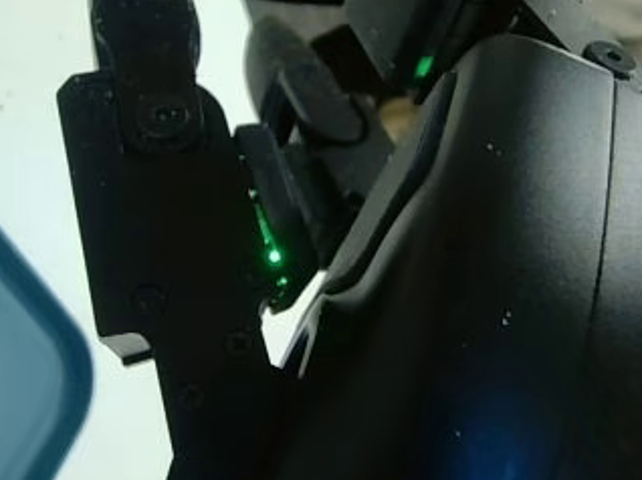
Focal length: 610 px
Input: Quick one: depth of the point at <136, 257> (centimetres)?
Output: about 7.7 cm
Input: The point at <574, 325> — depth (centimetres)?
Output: about 6.3 cm
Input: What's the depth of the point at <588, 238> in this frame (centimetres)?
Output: about 6.7 cm
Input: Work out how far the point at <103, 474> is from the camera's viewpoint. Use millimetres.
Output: about 300 mm
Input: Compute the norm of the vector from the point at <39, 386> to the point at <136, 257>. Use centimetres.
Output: about 21.8 cm
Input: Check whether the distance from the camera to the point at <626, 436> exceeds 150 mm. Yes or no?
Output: no
